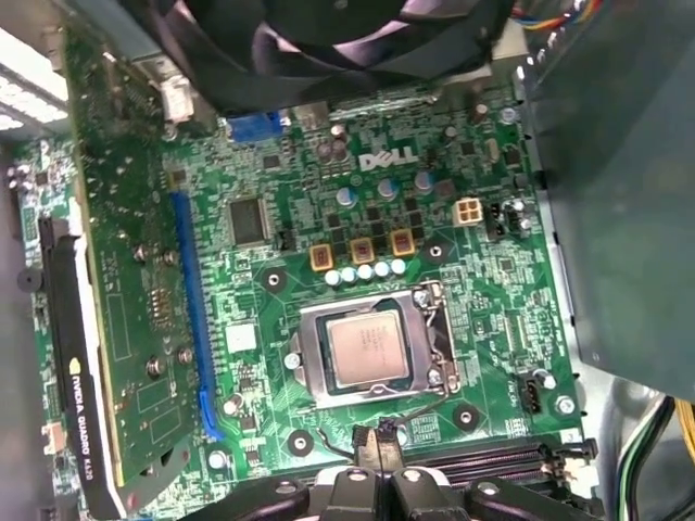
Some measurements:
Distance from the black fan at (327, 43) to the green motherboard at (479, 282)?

4.8 inches or so.

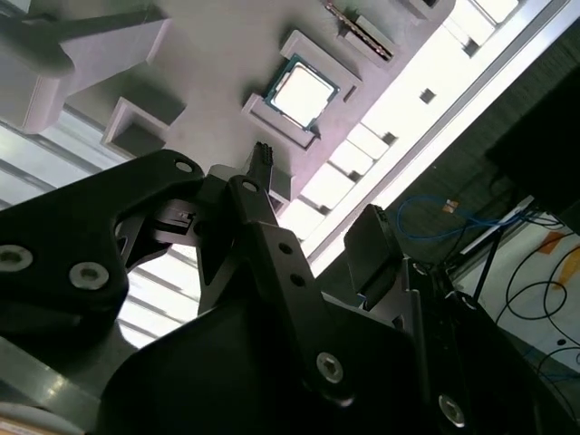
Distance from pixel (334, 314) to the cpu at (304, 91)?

7.3 inches or so.

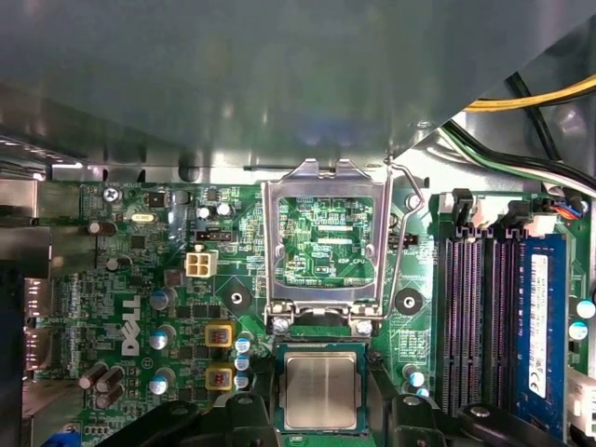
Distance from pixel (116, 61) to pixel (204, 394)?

5.5 inches or so.

